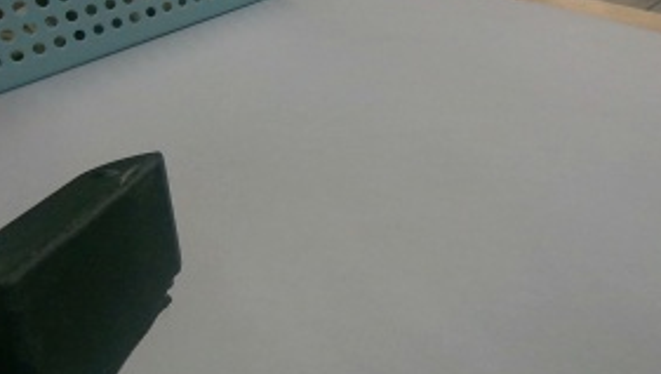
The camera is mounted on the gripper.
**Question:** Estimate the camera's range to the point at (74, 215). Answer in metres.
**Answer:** 0.068 m

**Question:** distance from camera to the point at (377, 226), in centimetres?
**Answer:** 24.3 cm

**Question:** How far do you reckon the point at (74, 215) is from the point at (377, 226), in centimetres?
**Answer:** 18.4 cm

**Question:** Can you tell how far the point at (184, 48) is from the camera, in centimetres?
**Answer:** 43.6 cm

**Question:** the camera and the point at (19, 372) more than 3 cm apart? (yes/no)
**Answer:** yes

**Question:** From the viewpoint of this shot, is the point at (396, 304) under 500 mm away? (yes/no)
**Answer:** yes

